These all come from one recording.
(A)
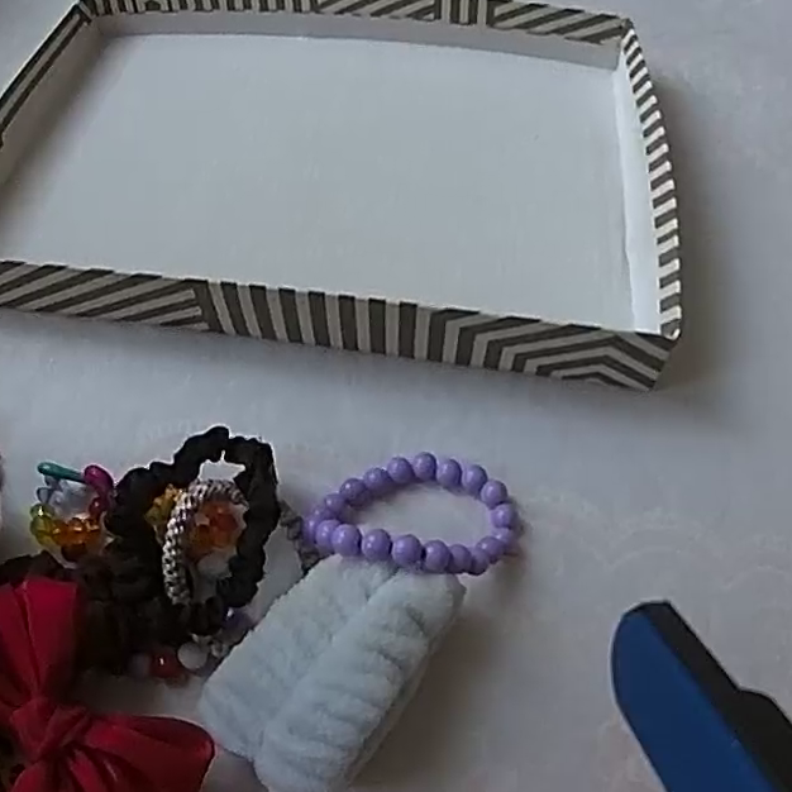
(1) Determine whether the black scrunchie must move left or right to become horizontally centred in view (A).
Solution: right
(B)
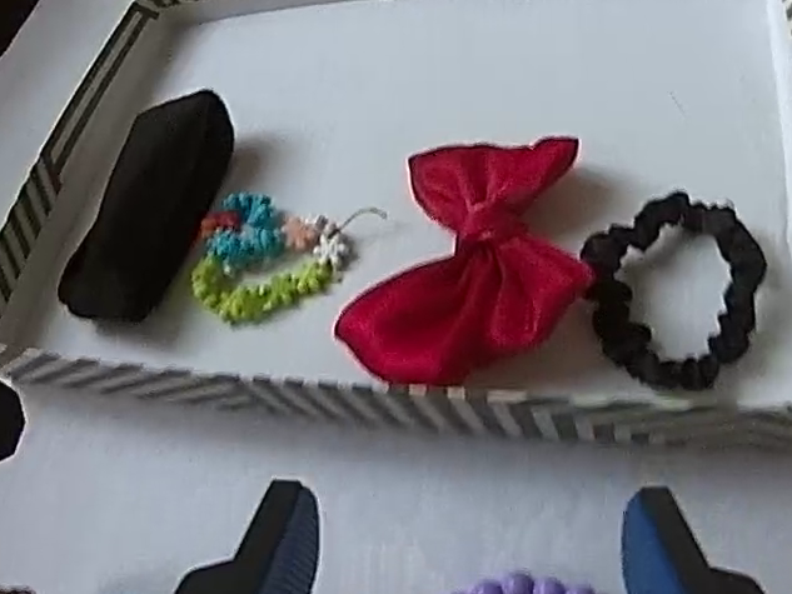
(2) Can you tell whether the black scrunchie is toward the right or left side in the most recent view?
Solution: right
